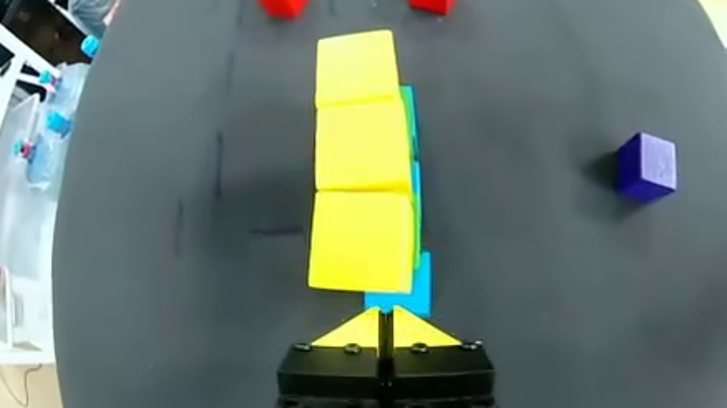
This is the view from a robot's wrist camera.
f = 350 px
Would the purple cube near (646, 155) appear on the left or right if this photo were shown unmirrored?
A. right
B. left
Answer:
A. right
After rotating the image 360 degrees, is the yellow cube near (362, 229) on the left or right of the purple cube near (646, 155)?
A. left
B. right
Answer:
A. left
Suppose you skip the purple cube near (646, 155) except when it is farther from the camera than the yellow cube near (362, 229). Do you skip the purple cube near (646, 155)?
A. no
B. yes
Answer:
A. no
